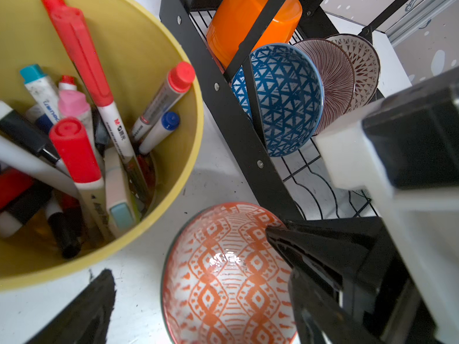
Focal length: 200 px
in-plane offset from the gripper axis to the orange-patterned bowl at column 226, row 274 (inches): 0.9 to the right and 2.5 down
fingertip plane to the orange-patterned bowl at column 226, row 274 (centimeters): 4.8
